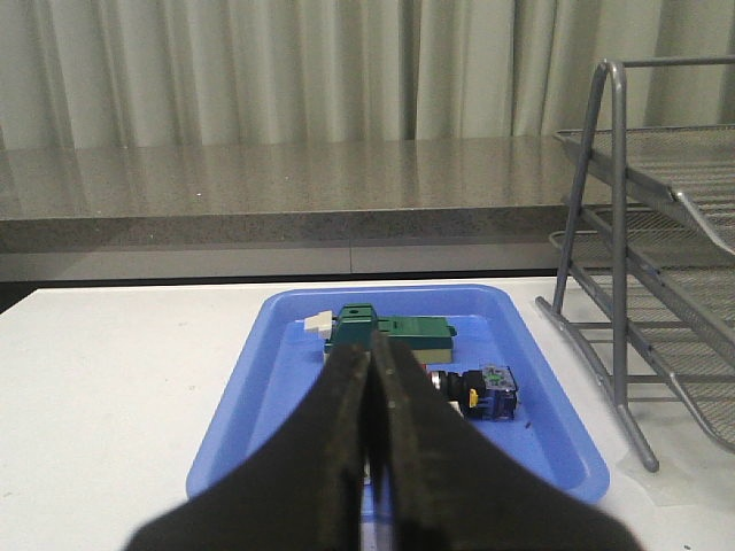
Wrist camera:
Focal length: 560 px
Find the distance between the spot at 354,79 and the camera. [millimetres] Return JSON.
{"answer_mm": 1211}
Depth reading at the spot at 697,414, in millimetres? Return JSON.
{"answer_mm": 354}
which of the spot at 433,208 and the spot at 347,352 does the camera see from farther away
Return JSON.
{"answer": "spot at 433,208"}
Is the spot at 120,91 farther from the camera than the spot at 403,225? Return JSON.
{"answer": true}
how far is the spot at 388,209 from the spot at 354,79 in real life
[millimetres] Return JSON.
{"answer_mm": 598}
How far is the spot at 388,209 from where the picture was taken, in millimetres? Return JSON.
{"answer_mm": 706}
